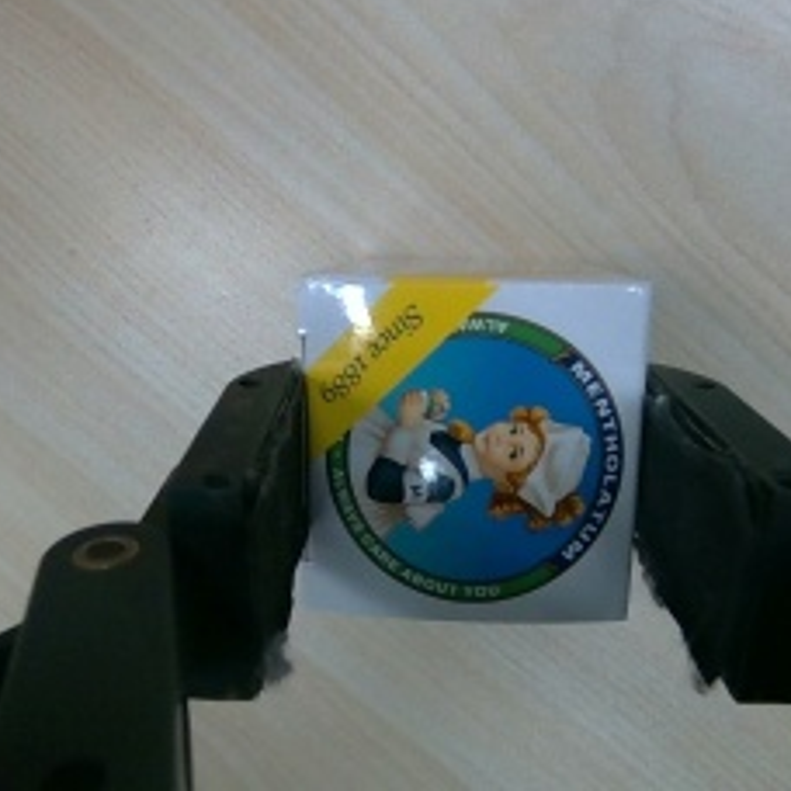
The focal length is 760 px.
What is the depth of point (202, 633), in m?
0.072
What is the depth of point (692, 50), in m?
0.141
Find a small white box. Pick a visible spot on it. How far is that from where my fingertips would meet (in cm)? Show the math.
Where the fingertips would meet: pixel (460, 418), depth ≈ 11.2 cm
Small white box: pixel (477, 372), depth ≈ 8.0 cm
Ahead = object depth - fingertip depth = 8.0 - 11.2 = -3.2 cm
Right of the fingertips ≈ -0.1 cm
Down from the fingertips ≈ -0.7 cm
Straight-line distance = sqrt(ahead^2 + right^2 + down^2) = sqrt((-3.2)^2 + (-0.1)^2 + (-0.7)^2) = 3.3 cm
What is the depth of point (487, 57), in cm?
14.6
